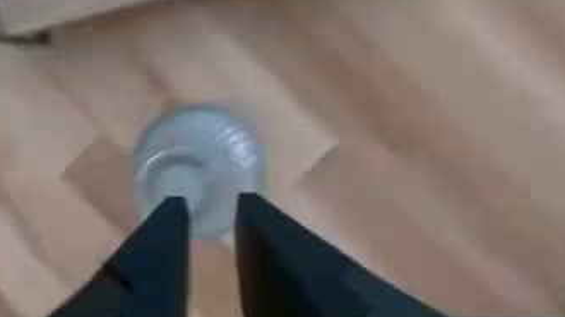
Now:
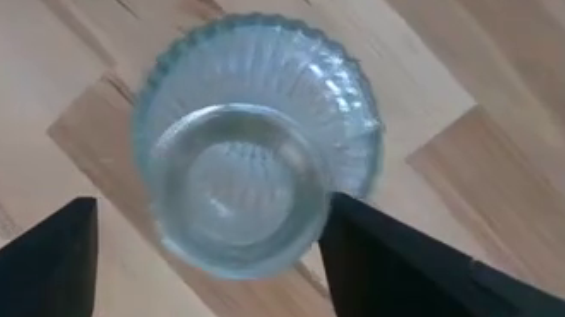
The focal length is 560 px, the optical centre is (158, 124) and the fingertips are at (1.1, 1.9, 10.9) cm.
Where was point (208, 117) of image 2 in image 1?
[165, 155]
